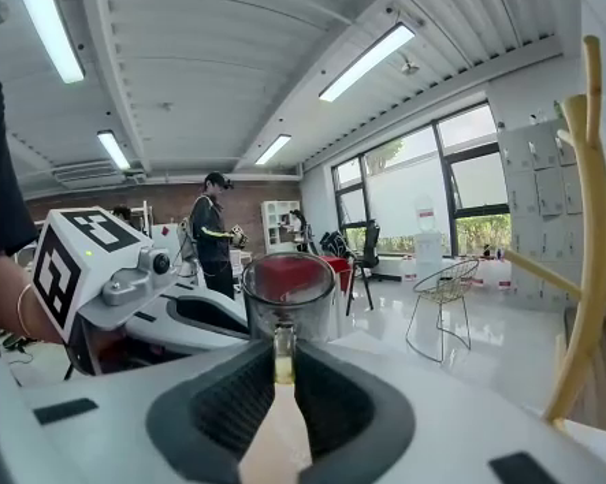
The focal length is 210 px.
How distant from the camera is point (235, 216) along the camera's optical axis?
4.662 m

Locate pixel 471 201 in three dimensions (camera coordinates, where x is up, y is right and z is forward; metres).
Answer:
(0.592, 2.520, 2.629)

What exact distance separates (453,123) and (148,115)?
447.2 centimetres

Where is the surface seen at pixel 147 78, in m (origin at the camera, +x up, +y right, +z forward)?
(1.795, -1.647, 1.505)

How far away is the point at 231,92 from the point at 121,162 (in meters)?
2.070

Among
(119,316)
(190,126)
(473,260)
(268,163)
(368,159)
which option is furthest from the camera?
(268,163)

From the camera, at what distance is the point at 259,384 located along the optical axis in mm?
82

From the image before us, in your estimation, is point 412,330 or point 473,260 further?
point 473,260

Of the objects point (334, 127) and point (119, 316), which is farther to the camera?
point (334, 127)

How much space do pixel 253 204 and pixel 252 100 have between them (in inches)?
105.14

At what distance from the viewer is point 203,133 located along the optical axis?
117.19 inches

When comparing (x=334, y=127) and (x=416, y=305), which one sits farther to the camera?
(x=334, y=127)

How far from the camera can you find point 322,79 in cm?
222.3

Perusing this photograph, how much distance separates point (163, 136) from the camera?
2727 millimetres

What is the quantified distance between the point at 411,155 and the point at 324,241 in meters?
2.391

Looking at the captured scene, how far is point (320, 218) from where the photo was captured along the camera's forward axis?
4.991 metres

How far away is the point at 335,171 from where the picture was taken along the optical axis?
485.1cm

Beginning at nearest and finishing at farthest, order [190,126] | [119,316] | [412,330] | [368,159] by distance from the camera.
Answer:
[119,316]
[412,330]
[190,126]
[368,159]

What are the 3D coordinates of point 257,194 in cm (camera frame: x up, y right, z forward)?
(116.2, -109.6, 488.6)

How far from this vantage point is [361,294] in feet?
10.250

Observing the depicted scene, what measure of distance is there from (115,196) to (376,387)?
17.410ft

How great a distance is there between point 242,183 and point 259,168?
21.64 inches

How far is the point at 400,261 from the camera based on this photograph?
3.353m
